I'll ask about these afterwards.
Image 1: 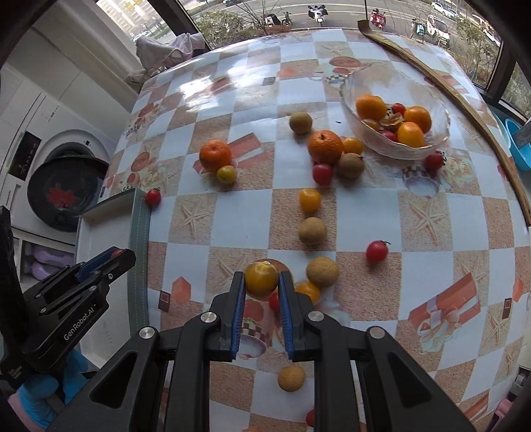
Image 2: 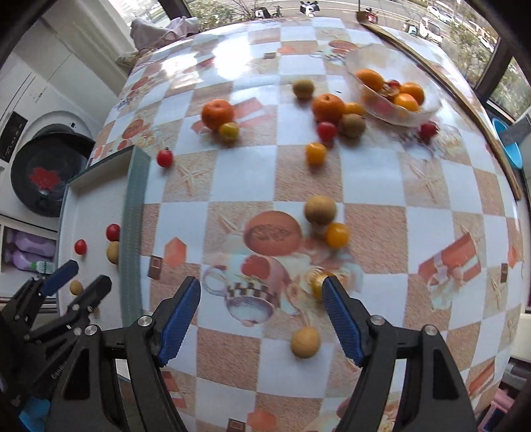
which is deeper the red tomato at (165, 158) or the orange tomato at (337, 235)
The red tomato.
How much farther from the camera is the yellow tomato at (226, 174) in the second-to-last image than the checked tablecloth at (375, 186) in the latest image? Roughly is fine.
4 cm.
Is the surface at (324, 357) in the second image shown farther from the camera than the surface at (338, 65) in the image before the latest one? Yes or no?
No.
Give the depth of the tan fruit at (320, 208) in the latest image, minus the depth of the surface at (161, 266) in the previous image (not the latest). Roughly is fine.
-8 cm.
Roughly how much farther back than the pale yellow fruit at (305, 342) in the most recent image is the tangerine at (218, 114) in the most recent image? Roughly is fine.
Approximately 6 cm.
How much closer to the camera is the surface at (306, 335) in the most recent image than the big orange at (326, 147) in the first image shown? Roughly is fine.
3 cm.
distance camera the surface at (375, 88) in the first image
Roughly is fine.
Approximately 18 cm.
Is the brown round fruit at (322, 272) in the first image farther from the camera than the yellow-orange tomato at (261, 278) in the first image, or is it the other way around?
The brown round fruit.
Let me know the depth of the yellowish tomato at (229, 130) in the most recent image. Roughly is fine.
Approximately 20 cm.
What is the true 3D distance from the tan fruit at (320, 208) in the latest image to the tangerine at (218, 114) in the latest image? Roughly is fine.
Approximately 15 cm.
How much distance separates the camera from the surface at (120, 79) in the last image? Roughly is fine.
Approximately 66 cm.
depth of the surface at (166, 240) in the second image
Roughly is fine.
Approximately 21 cm.
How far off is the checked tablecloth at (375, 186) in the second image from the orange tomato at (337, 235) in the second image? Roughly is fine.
Approximately 7 cm.
